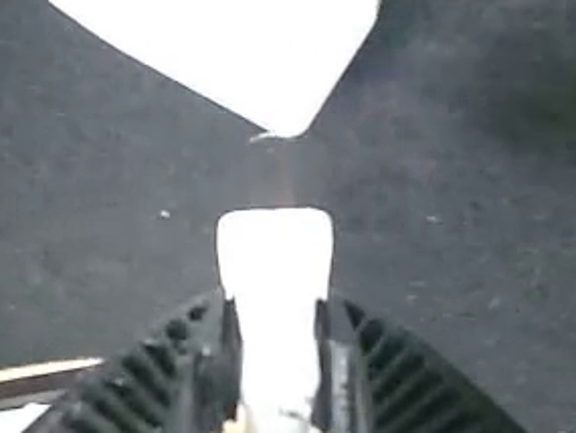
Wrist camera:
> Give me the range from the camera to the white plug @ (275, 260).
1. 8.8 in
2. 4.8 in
2. 4.8 in
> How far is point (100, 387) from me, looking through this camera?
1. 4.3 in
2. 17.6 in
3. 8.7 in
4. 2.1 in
1. 4.3 in
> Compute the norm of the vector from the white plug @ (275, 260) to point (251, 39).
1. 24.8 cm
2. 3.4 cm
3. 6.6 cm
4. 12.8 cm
2. 3.4 cm
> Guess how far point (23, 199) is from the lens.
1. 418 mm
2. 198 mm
2. 198 mm
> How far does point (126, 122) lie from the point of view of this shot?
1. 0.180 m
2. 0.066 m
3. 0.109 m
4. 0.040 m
1. 0.180 m
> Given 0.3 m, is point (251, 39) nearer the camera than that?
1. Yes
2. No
1. Yes
